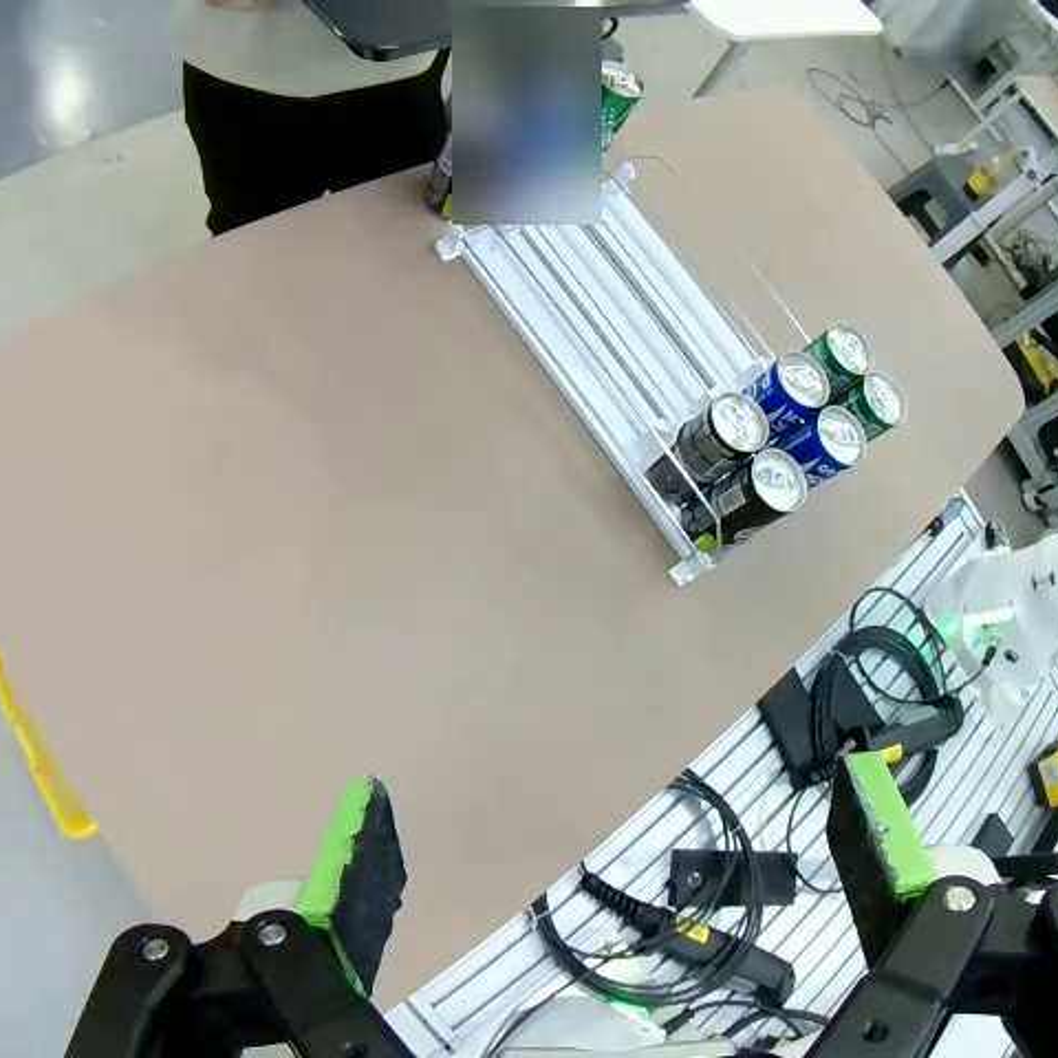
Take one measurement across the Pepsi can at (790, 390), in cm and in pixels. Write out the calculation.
Physical size ~ 5.1 cm
Opposite edges: (770, 370), (815, 415)
Apparent size = sqrt((815 - 770)**2 + (415 - 370)**2) = 64 px
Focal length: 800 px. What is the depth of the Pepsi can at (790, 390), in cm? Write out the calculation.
Distance = focal length * physical size / apparent size = 800 * 5.1 / 64 = 63.7 cm
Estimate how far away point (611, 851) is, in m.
0.74
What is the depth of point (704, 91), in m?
1.44
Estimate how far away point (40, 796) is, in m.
1.12
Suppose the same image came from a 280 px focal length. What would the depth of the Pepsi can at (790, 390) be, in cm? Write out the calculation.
Distance = focal length * physical size / apparent size = 280 * 5.1 / 64 = 22.3 cm
